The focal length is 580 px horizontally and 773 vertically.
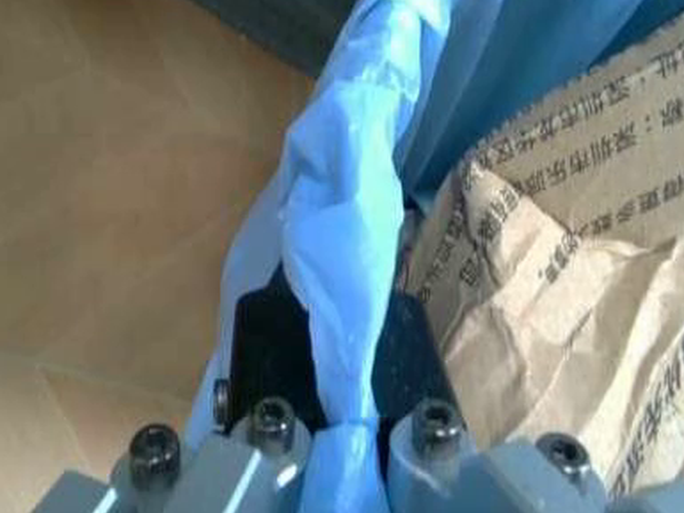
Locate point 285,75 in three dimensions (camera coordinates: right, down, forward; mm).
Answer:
(-119, -277, 1176)

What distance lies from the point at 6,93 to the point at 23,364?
0.321 metres

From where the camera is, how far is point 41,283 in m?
0.783

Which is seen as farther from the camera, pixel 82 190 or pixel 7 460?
pixel 82 190

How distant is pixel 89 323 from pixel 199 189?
0.268 meters

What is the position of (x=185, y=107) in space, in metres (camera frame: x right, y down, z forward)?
(-0.282, -0.201, 1.011)

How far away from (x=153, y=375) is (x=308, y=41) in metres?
0.599

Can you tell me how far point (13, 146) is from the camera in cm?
81.1

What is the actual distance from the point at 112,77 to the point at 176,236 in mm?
235

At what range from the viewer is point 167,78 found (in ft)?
3.296

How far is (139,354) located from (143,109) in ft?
1.070

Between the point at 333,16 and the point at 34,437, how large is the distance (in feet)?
2.591

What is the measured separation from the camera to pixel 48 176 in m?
0.830

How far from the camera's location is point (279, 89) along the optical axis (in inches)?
45.50

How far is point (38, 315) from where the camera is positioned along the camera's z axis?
0.768 meters

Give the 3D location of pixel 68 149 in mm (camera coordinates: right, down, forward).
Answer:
(-430, -126, 859)

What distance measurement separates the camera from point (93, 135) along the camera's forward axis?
89.0 centimetres

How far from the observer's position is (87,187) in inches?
33.93

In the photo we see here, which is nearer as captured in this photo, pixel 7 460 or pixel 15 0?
pixel 7 460

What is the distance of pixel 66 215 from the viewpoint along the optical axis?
83.0cm
